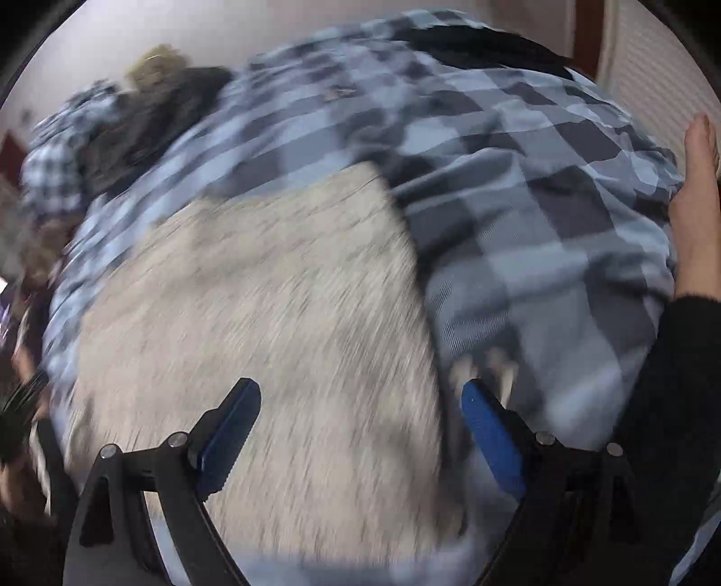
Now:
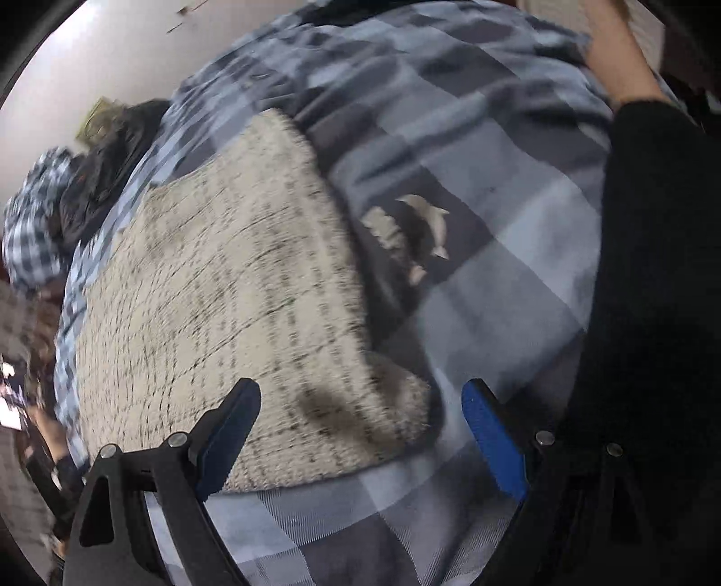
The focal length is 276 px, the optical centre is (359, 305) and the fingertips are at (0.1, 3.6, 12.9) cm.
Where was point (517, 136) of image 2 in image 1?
[594, 301]
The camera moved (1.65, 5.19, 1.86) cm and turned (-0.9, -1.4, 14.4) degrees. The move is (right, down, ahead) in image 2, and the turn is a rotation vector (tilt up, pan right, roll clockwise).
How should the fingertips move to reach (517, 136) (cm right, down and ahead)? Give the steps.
Match in image 1: (594, 301)
Lens distortion: too large to triangulate
Depth ≈ 14.2 cm
Right of the camera ≈ 11.0 cm
Down from the camera ≈ -11.8 cm
Offset = (right, down, depth) - fingertips = (11.0, -11.8, 14.2) - (0.1, 3.6, 12.9) = (10.9, -15.4, 1.3) cm
Is that point where the fingertips would close? no
